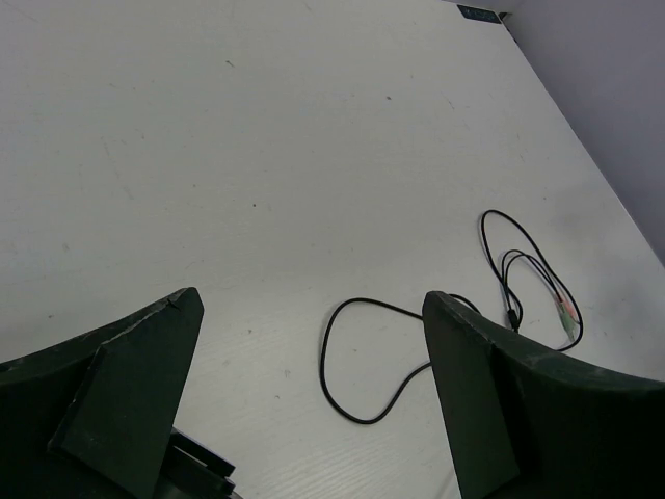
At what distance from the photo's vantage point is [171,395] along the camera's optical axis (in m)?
0.125

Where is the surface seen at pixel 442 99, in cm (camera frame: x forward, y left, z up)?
(57.6, -16.7, 21.9)

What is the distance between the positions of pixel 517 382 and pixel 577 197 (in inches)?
25.61

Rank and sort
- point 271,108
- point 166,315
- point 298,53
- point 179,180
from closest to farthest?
point 166,315 < point 179,180 < point 271,108 < point 298,53

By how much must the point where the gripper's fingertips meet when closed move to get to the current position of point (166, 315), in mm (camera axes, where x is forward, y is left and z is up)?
(-27, 42, -2)

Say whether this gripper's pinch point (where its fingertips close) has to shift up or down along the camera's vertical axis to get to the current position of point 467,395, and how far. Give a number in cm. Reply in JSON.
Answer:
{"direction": "down", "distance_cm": 2.0}

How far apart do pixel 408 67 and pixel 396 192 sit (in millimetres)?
229

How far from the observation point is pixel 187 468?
0.725ft

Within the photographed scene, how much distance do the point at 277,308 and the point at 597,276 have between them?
1.521 feet

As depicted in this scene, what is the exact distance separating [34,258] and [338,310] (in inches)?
9.31

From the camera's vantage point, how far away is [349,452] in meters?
0.320

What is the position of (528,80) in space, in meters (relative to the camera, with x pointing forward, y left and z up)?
(0.711, -0.359, 0.304)

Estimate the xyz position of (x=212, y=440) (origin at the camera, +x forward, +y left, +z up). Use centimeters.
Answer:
(28.5, 7.9, -13.1)

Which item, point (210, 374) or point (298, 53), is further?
point (298, 53)

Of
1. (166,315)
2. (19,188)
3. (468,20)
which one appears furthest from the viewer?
(468,20)

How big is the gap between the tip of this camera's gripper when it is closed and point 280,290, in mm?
207

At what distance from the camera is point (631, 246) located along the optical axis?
24.45 inches

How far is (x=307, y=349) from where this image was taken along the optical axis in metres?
0.341

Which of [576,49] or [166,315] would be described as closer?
[166,315]

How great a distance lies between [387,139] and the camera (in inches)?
19.32

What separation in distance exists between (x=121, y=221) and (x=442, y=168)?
371 millimetres

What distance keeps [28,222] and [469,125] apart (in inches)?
20.91

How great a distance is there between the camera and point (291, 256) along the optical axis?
37.2 centimetres

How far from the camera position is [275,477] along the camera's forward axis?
0.292 metres

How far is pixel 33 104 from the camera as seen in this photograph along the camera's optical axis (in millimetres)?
331

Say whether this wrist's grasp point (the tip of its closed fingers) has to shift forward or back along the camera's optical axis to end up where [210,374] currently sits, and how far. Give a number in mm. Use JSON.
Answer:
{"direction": "forward", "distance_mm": 153}

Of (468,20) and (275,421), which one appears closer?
(275,421)
